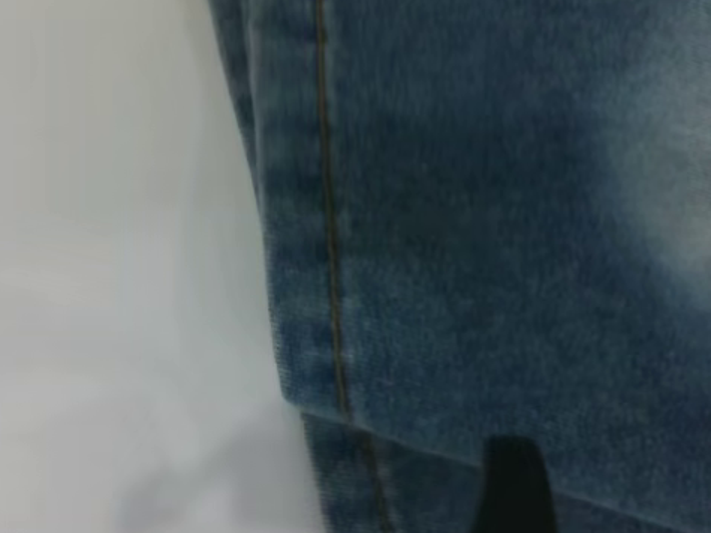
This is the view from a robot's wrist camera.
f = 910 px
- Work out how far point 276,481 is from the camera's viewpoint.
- 19.8 centimeters
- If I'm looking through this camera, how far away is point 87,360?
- 20.5 centimeters
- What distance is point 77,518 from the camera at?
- 19.9 centimeters
